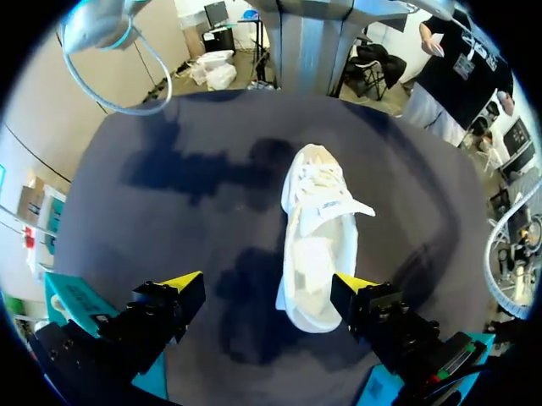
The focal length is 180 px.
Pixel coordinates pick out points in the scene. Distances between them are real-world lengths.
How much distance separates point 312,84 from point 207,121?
52.8 centimetres

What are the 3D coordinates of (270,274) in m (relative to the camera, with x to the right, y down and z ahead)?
(0.002, 0.108, 0.274)

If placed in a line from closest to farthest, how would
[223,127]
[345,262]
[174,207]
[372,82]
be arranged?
[345,262], [174,207], [223,127], [372,82]

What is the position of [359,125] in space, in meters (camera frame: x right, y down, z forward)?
(0.228, -0.206, 0.378)

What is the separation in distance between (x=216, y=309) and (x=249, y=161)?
0.928ft

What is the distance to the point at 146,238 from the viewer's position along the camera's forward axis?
29.9 centimetres

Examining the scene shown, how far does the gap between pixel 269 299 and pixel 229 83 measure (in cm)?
209.8

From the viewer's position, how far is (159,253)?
289 mm

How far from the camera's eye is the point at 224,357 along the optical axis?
22.3 cm

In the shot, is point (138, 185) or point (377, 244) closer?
point (377, 244)

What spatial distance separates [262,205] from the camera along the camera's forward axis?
0.31 meters

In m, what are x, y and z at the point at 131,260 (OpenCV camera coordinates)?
(-0.290, 0.113, 0.283)

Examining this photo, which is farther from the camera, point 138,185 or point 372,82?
point 372,82

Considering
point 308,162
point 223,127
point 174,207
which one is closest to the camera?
point 308,162

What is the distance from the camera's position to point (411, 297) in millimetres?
237

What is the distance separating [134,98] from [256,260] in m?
2.46

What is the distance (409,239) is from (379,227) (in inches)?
3.25

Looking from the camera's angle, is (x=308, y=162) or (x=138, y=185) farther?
(x=138, y=185)

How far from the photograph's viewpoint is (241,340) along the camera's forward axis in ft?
0.77

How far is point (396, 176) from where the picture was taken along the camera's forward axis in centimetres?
32.7

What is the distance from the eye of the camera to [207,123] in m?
0.39

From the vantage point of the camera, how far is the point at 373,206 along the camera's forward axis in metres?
0.30

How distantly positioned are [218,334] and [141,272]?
0.19m
